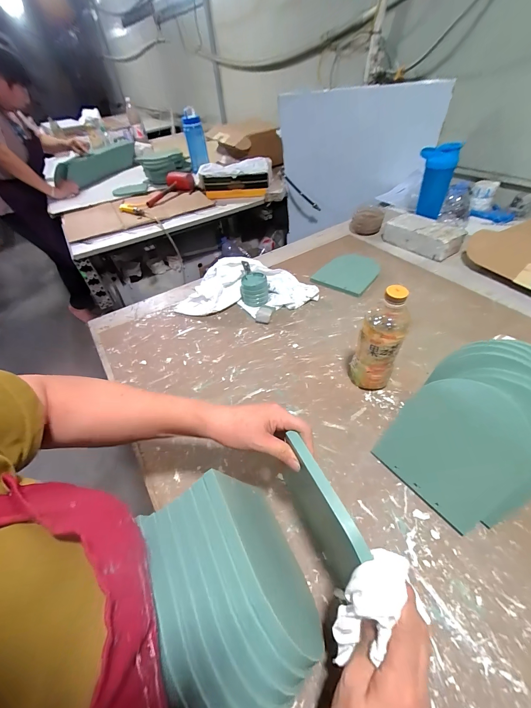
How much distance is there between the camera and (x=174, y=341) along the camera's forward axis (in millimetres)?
690

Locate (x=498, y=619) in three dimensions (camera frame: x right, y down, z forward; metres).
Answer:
(0.258, 0.294, 0.322)

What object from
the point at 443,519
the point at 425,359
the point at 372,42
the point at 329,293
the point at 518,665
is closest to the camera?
the point at 518,665

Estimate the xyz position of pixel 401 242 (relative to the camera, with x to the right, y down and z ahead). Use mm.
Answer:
(432, -354, 926)

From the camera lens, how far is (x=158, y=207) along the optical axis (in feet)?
4.95

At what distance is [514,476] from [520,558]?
0.10m

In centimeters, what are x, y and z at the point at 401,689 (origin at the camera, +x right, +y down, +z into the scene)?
(9.9, 24.4, 21.1)

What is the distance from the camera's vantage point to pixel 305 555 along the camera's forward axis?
0.38m

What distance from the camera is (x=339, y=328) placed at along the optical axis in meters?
0.67

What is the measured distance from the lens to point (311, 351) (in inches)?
24.76

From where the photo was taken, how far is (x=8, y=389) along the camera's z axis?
0.26 m

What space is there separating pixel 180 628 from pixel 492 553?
37.7 cm

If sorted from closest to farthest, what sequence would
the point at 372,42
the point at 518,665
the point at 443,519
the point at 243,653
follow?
the point at 243,653 < the point at 518,665 < the point at 443,519 < the point at 372,42

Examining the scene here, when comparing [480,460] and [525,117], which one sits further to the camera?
[525,117]

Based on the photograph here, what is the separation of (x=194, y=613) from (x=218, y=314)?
0.60 meters

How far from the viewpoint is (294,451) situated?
1.063ft

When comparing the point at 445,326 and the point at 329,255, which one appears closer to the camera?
the point at 445,326

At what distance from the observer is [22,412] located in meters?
0.26

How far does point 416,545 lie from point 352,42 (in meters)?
1.72

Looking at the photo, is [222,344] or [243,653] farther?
[222,344]

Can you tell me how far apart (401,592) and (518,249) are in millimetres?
975

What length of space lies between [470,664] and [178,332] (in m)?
0.70

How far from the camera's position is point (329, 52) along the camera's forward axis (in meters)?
1.21
